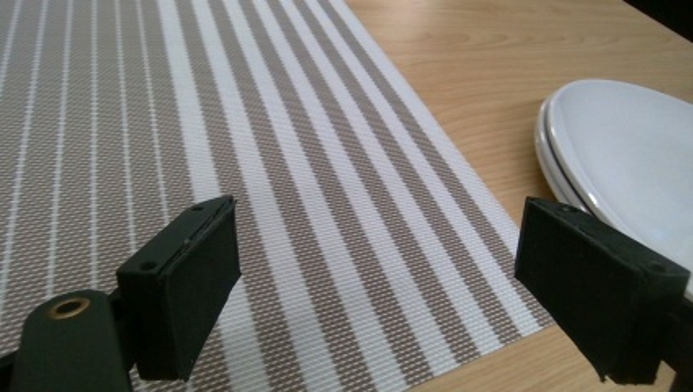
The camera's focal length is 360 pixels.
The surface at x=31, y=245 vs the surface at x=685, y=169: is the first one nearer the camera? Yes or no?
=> yes
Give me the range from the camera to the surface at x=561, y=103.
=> 0.225 meters
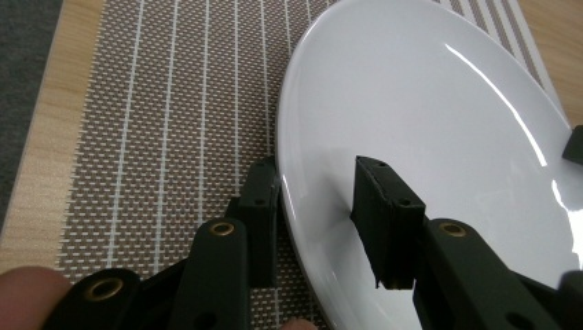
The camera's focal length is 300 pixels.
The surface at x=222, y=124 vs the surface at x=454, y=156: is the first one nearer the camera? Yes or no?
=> yes
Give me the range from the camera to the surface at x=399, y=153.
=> 0.134 meters
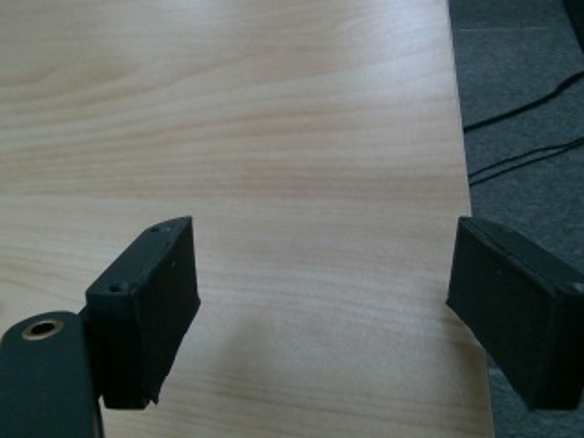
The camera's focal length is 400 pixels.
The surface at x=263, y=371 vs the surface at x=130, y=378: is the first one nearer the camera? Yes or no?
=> no
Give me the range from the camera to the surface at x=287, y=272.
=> 0.125 meters
